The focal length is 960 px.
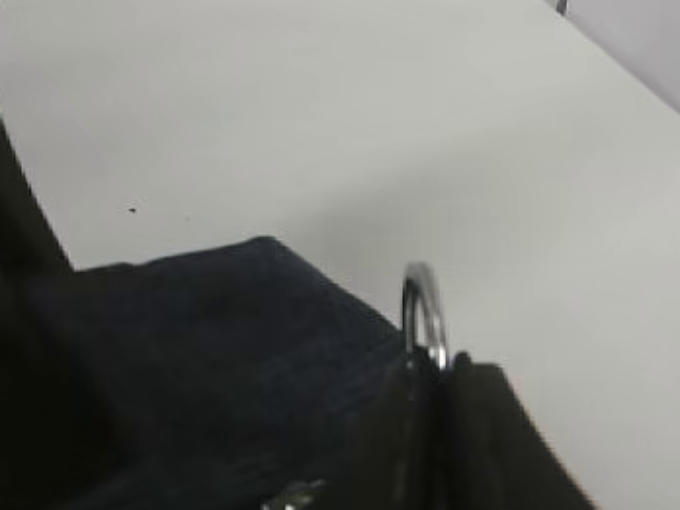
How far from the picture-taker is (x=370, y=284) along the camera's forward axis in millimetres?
389

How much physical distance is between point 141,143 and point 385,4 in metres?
0.157

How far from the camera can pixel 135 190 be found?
0.418 metres

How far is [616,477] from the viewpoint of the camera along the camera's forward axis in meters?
0.337

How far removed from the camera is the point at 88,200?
41.3cm

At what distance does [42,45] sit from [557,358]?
0.285 m

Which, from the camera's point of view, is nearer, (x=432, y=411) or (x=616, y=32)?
(x=432, y=411)

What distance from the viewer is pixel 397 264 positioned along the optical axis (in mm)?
396

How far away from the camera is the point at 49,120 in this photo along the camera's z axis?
0.442 meters

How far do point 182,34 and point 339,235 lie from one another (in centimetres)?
15.0

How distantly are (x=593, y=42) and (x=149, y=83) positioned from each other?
0.755 feet

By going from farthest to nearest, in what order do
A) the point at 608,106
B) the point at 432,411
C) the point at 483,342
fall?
the point at 608,106 → the point at 483,342 → the point at 432,411

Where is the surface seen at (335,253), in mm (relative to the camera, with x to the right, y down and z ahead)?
(-2, -1, 400)

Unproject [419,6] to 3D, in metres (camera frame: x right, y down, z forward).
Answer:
(0.042, -0.133, 0.509)

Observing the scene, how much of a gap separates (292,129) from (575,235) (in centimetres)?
13.8

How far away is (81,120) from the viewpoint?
0.443m

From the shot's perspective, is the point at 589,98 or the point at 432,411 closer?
the point at 432,411

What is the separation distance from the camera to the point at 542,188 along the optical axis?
428 millimetres

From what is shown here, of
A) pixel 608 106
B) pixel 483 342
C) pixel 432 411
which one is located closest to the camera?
pixel 432 411

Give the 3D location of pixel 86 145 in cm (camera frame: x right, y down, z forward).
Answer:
(-10.9, -4.8, 43.3)

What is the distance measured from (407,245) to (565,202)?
78 millimetres

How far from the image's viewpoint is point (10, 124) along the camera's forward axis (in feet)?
1.442
